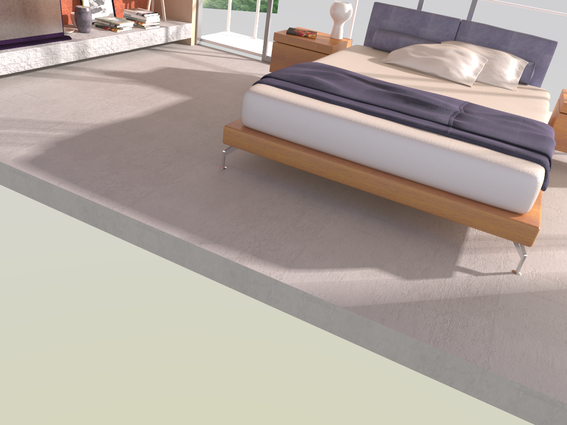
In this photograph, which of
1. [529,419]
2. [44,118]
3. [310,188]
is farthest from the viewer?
[44,118]

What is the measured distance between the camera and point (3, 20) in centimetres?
403

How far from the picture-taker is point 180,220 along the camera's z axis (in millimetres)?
2732

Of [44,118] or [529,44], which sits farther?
[529,44]

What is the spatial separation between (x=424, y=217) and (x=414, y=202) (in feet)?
1.22

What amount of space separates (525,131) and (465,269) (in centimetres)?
97

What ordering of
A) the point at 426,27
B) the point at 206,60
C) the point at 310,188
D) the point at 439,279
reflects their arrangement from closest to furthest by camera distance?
the point at 439,279 → the point at 310,188 → the point at 426,27 → the point at 206,60

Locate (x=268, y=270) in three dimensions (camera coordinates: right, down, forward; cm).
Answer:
(-8, 29, 245)

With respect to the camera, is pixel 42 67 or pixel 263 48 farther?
pixel 263 48

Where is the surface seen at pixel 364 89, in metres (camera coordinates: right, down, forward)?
(0.55, -0.83, 3.32)

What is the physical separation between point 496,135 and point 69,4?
14.6 feet

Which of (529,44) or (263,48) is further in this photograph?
(263,48)

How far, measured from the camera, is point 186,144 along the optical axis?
362 centimetres

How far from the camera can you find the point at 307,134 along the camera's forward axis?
3.00 metres

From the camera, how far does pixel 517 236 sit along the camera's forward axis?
2.64 m

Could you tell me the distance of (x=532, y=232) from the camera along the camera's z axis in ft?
8.52

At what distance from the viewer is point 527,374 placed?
2.08 metres

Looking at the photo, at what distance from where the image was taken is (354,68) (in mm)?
3953

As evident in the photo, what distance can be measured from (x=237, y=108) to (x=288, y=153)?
61.5 inches

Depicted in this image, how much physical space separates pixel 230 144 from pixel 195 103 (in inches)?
53.0

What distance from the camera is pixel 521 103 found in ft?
12.2

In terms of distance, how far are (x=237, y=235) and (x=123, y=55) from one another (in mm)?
3662

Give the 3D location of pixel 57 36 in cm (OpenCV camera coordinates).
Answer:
(-209, -163, 454)
